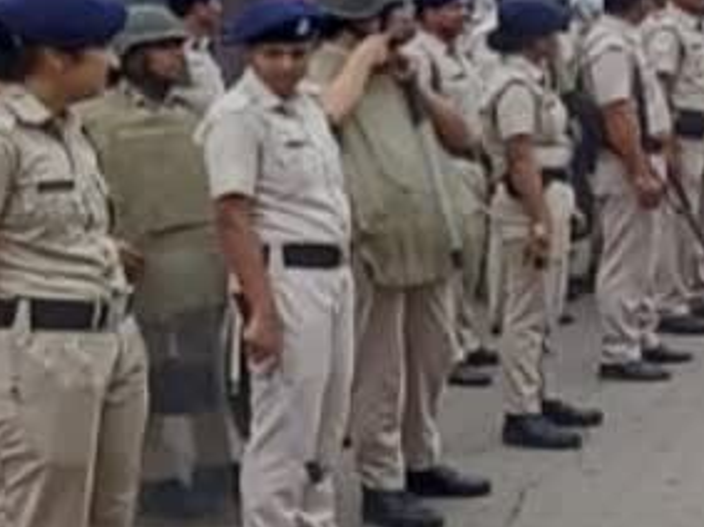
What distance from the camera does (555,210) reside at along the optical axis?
27.7ft

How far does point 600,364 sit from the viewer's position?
955 cm

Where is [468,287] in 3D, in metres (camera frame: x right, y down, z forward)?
(0.41, 0.08, 7.72)

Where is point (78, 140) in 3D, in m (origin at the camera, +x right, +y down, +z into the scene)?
(-0.61, -0.28, 4.93)

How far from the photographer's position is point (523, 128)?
779 centimetres

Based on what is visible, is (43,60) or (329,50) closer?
(43,60)

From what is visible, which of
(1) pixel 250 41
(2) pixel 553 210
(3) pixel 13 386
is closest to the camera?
(3) pixel 13 386

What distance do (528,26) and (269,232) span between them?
2.46 metres

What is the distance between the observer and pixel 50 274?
15.5ft

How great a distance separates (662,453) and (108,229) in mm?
3471

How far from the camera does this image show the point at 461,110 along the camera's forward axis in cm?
767

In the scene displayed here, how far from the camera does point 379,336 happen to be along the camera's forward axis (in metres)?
6.85

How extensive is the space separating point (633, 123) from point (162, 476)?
9.33 feet

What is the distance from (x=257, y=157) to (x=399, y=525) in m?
1.56

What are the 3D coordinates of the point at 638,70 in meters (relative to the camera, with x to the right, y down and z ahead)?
(1.19, -0.80, 9.09)

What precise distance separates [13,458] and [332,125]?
2010 millimetres

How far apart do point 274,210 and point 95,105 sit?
101cm

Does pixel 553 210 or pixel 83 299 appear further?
pixel 553 210

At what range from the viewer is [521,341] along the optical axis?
8.20 metres

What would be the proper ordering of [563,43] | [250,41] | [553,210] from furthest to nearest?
[563,43] → [553,210] → [250,41]

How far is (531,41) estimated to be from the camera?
8116 millimetres

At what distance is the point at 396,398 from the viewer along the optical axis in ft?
22.6
